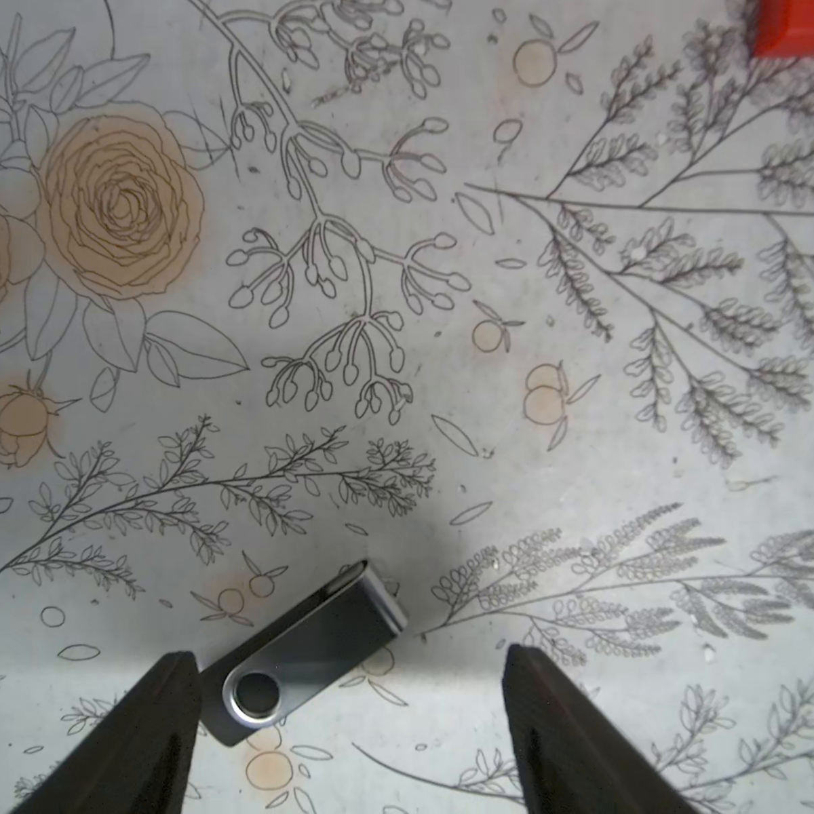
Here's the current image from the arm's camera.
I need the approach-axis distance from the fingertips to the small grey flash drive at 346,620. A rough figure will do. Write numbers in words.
Twelve millimetres.
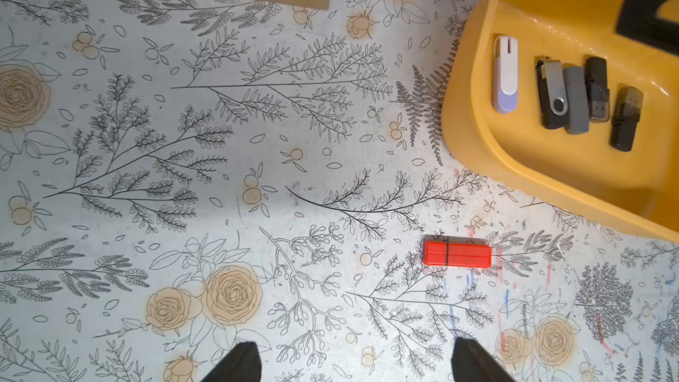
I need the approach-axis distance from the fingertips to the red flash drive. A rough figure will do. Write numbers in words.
One hundred eleven millimetres.
